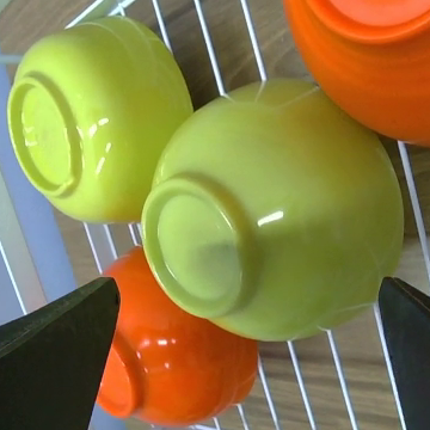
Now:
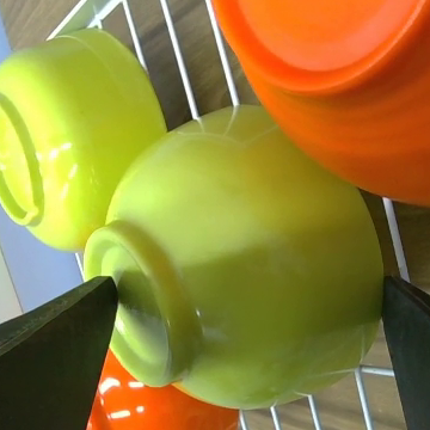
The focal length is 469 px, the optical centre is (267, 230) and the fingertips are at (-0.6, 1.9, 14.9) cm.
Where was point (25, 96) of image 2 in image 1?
[65, 73]
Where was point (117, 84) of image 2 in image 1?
[148, 63]
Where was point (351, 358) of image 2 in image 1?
[371, 292]
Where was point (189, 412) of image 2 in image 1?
[211, 366]
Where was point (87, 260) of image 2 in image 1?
[144, 216]
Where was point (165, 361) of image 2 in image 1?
[227, 294]
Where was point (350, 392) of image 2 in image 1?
[368, 343]
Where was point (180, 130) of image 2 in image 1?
[213, 104]
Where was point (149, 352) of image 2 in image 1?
[208, 289]
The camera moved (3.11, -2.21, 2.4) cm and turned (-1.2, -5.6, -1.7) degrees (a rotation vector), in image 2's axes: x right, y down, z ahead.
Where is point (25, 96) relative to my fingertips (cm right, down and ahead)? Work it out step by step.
Match in image 1: (65, 73)
Lens distortion: small
With the camera's turn undone = (65, 73) rotated by (1.2, 5.6, 1.7) degrees = (121, 63)
Parallax in x = 121 - 25 = 96 px
Pixels from centre = 121 - 267 = -146 px
Depth = (focal length * move right - pixels from centre * move ahead) / parallax = (469 * 3.11 - (-146) * 2.4) / 96 = (1458.59 - (-350.4)) / 96 = 1808.99 / 96 = 18.8 cm
Right of the camera = (x - centre x) * depth / focal length = (25 - 267) * 18.8 / 469 = -9.7 cm
Down from the camera = (y - centre y) * depth / focal length = (96 - 230) * 18.8 / 469 = -5.4 cm
From the fingertips = (right, down, depth) - fingertips = (-9.7, -5.4, 18.8) - (-0.6, 1.9, 14.9) = (-9.1, -7.3, 3.9) cm
Between the fingers? no
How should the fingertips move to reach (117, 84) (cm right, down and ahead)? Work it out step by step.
Match in image 1: (148, 63)
Lens distortion: small
With the camera's turn undone = (148, 63) rotated by (1.2, 5.6, 1.7) degrees = (200, 52)
Parallax in x = 200 - 117 = 83 px
Pixels from centre = 200 - 267 = -67 px
Depth = (focal length * move right - pixels from centre * move ahead) / parallax = (469 * 3.11 - (-67) * 2.4) / 83 = (1458.59 - (-160.8)) / 83 = 1619.39 / 83 = 19.5 cm
Right of the camera = (x - centre x) * depth / focal length = (117 - 267) * 19.5 / 469 = -6.2 cm
Down from the camera = (y - centre y) * depth / focal length = (84 - 230) * 19.5 / 469 = -6.1 cm
From the fingertips = (right, down, depth) - fingertips = (-6.2, -6.1, 19.5) - (-0.6, 1.9, 14.9) = (-5.6, -8.0, 4.6) cm
Between the fingers? no
